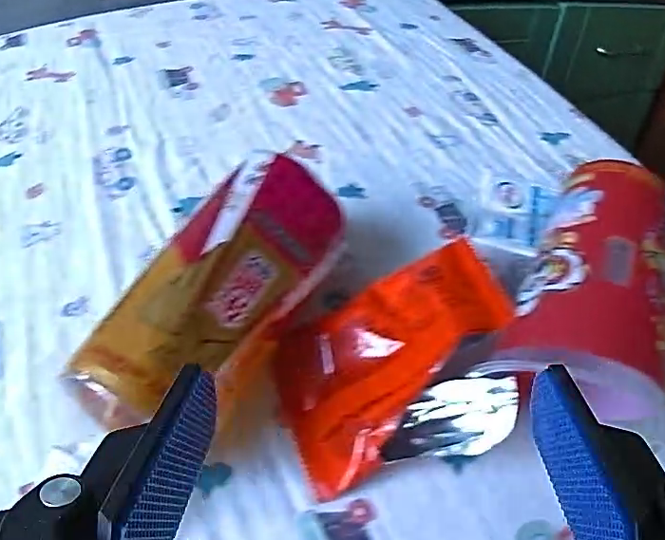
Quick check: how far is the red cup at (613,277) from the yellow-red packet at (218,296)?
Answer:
15.4 centimeters
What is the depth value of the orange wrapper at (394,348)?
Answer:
24.4 centimeters
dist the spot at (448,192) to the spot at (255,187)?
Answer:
17.0 centimeters
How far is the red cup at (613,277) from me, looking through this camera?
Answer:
21.1 centimeters
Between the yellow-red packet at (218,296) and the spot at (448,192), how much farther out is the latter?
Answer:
15.5 centimeters
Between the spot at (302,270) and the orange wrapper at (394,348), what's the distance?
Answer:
5.2 centimeters
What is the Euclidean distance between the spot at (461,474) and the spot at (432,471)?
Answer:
1.3 centimeters
